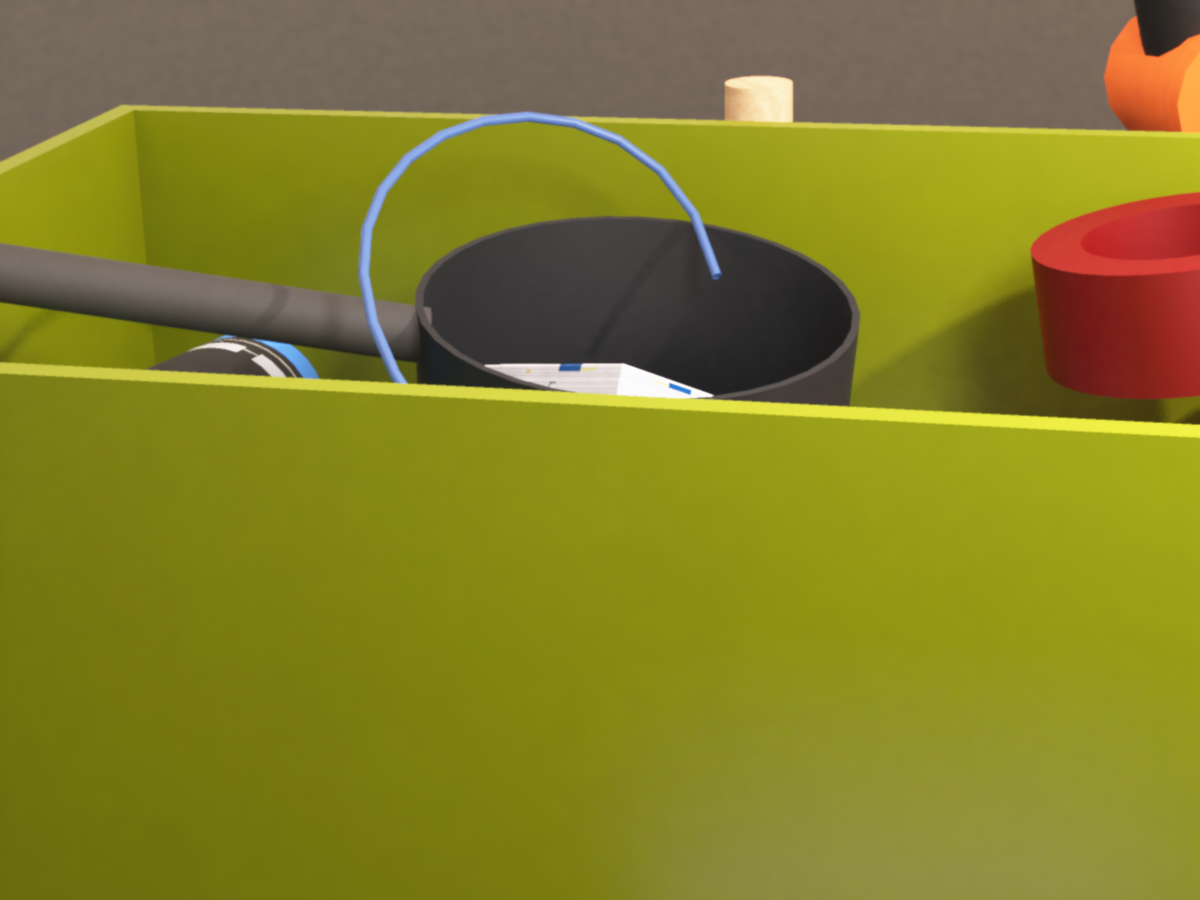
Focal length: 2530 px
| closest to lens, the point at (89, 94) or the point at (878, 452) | point at (878, 452) |
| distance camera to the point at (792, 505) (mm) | 720 |
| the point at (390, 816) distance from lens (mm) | 786 |
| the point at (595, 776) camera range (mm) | 764 |
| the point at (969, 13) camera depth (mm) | 2687 |
